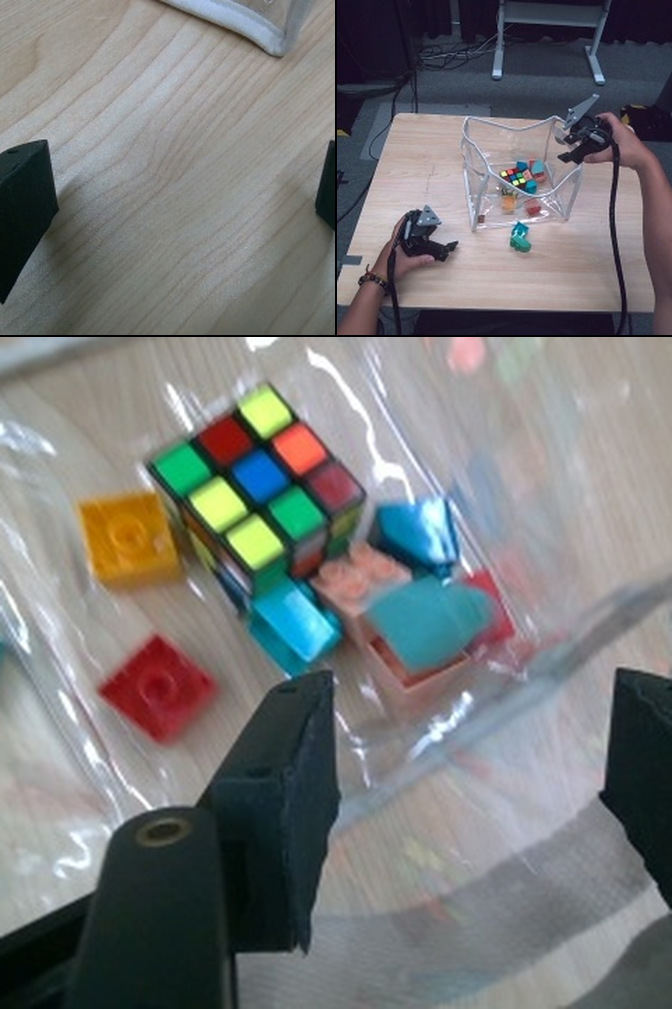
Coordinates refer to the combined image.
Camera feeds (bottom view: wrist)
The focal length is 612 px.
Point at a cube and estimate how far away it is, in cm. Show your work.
Position in the image: (256, 472)
Edges: (213, 421), (312, 570)
Apparent span = sqrt((312 - 213)^2 + (570 - 421)^2) = 179 px
Actual span ≈ 6.3 cm
Distance = focal length * actual span / apparent span = 612 * 6.3 / 179 = 21.5 cm
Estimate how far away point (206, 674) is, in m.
0.234
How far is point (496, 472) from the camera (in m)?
0.306
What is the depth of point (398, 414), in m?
0.299
